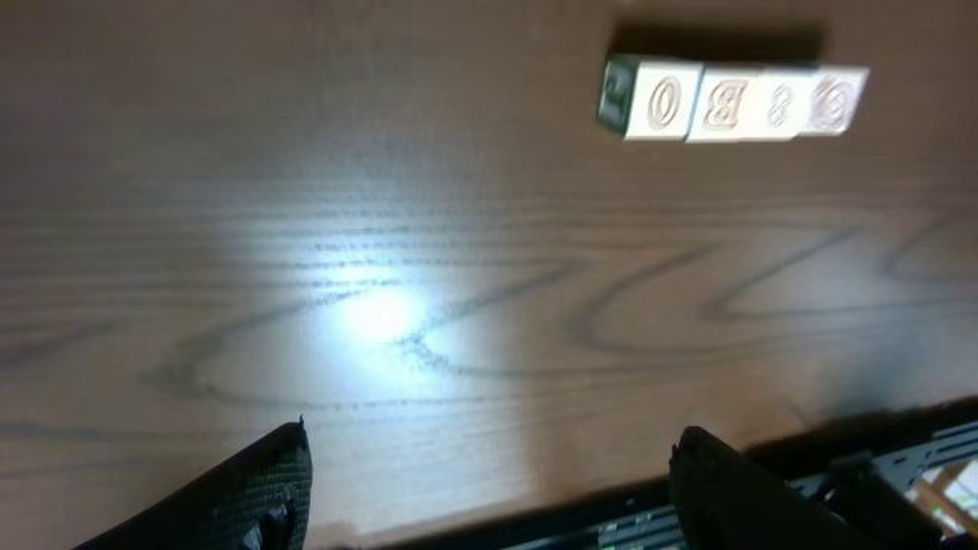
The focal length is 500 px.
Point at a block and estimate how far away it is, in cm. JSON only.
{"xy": [647, 104], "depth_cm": 20.4}
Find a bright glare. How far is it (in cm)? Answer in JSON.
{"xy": [385, 312], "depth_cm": 25.0}
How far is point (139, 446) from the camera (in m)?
0.247
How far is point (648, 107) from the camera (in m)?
0.205
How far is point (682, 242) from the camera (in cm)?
28.2
